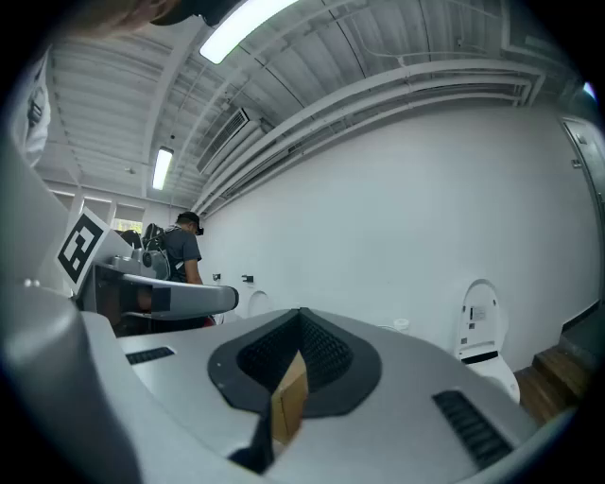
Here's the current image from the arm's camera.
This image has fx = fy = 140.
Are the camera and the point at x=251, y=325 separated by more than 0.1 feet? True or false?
True
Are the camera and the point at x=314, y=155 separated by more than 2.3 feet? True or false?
True
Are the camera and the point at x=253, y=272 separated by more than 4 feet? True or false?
True
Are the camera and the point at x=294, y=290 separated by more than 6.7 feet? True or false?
False
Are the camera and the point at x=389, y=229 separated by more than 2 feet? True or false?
True
